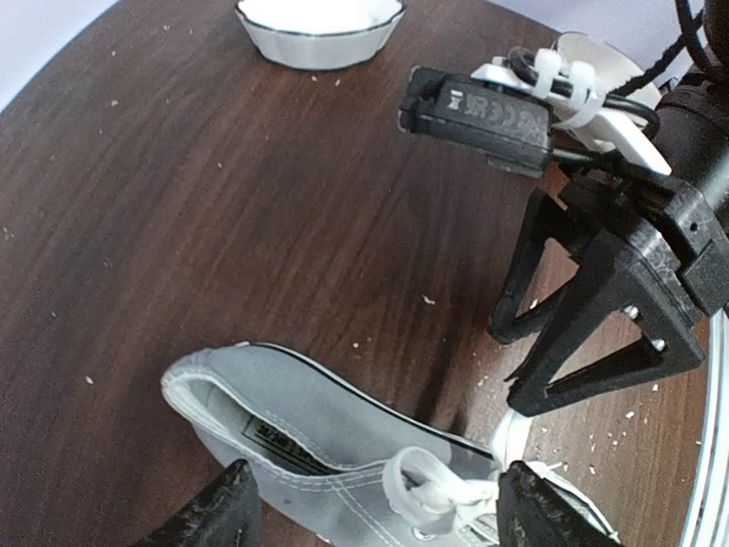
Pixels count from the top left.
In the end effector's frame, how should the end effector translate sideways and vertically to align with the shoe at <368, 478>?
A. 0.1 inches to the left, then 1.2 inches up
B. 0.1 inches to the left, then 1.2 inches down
B.

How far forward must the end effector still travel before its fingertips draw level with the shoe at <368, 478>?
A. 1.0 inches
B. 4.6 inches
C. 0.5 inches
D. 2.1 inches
A.

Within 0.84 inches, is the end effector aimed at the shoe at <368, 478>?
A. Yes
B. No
B.

